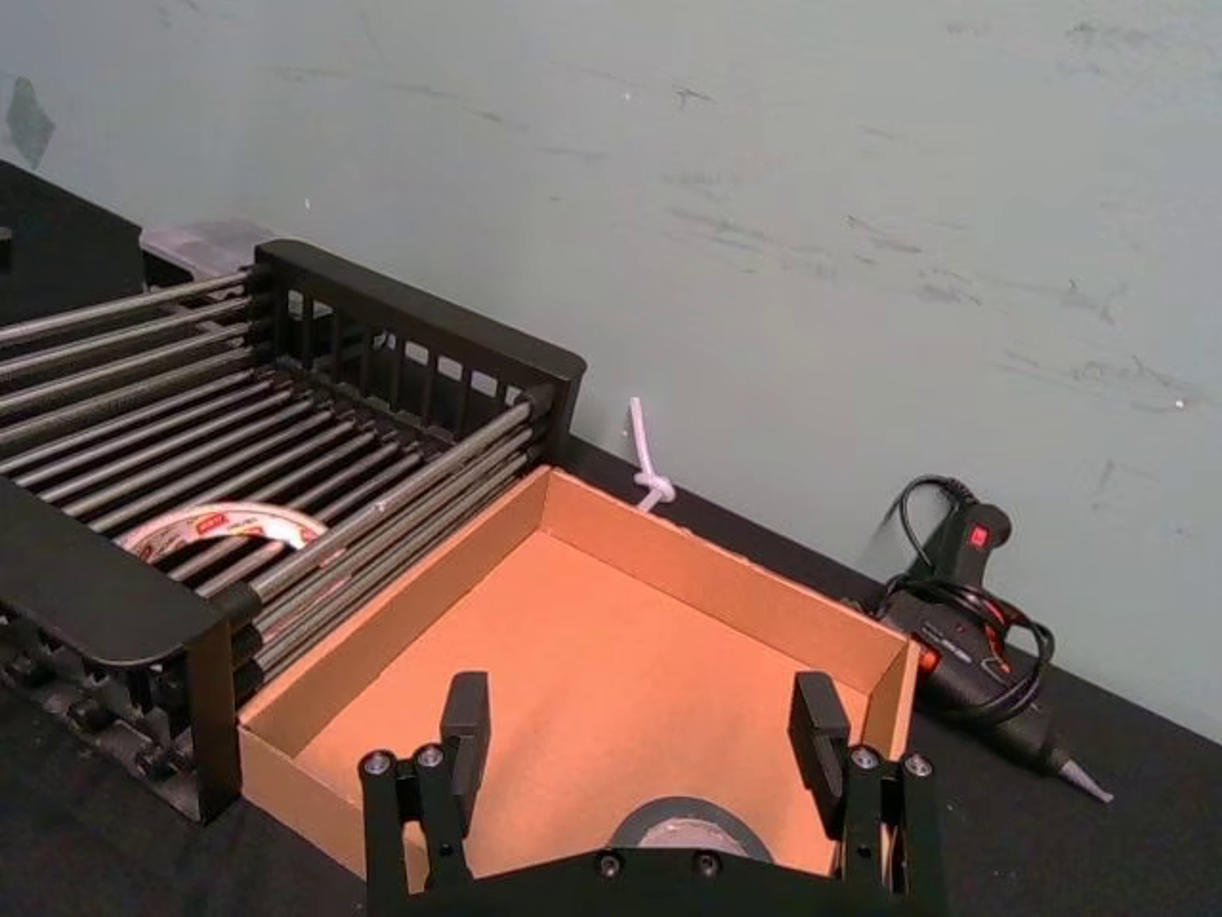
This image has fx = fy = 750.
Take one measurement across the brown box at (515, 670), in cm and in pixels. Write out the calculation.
Real size ≈ 26.3 cm
Edges: (285, 672), (915, 669)
Size in the image = √((915 - 285)² + (672 - 669)²) = 630 px
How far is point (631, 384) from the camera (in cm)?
48.8
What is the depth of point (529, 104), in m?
0.441
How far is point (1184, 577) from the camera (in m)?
0.390
